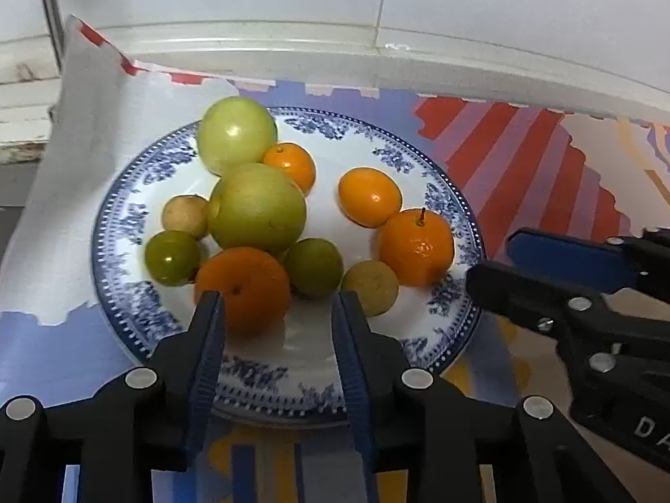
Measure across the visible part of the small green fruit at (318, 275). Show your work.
True size ≈ 2.9 cm
Endpoints: (304, 239), (326, 296)
Size in the image = √((326 − 304)² + (296 − 239)²) = 61 px
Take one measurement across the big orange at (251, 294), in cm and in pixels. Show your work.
True size ≈ 4.0 cm
Endpoints: (213, 256), (279, 322)
Size in the image = √((279 − 213)² + (322 − 256)²) = 93 px
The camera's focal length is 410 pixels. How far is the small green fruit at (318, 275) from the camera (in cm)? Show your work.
Distance from the camera = focal length × true size / size in the image = 410 × 2.9 / 61 = 19.5 cm
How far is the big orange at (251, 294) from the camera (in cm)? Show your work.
Distance from the camera = focal length × true size / size in the image = 410 × 4.0 / 93 = 17.6 cm
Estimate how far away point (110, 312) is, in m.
0.173
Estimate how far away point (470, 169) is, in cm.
28.1
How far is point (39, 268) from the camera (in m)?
0.196
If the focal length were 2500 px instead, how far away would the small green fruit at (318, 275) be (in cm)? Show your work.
Distance from the camera = focal length × true size / size in the image = 2500 × 2.9 / 61 = 118.9 cm
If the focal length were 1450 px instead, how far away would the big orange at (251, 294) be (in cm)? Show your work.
Distance from the camera = focal length × true size / size in the image = 1450 × 4.0 / 93 = 62.4 cm
